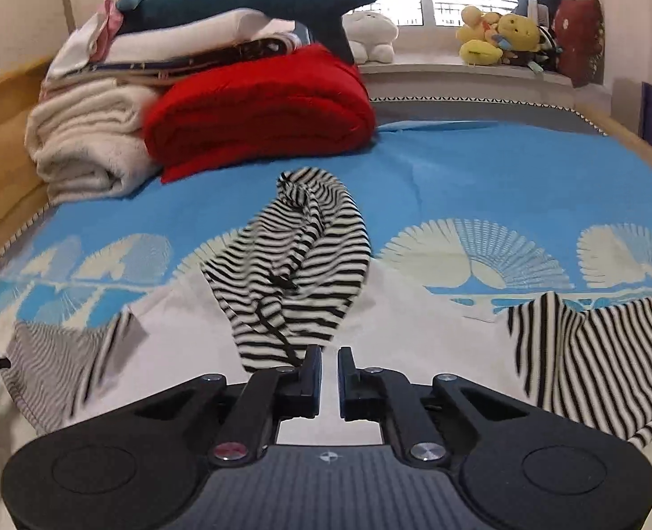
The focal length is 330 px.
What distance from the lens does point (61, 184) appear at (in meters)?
0.863

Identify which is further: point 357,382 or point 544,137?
point 544,137

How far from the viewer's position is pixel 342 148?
76.4cm

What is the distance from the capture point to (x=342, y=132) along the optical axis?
28.83 inches

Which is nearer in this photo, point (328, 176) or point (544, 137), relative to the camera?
point (328, 176)

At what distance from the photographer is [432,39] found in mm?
1509

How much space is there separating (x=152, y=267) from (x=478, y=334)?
0.513 metres

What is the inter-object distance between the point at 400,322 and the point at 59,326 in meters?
0.553

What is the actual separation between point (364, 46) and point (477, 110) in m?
0.475

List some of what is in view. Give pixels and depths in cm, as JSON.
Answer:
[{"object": "striped garment", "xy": [297, 262], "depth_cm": 46.1}, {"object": "bed", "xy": [490, 173], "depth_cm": 60.7}, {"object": "cream blanket", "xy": [87, 146], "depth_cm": 74.5}, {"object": "red blanket", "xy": [262, 110], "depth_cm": 68.9}]

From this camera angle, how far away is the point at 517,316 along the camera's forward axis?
0.319m

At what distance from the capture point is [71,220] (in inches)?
30.62

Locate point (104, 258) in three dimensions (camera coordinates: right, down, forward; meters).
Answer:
(-0.458, -0.016, 0.589)

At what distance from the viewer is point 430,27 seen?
155.3 cm

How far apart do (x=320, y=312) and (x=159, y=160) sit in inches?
27.72

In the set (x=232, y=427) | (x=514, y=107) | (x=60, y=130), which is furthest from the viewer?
(x=514, y=107)

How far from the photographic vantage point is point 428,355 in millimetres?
325

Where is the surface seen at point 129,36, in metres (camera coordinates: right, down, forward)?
(-0.597, -0.700, 0.715)
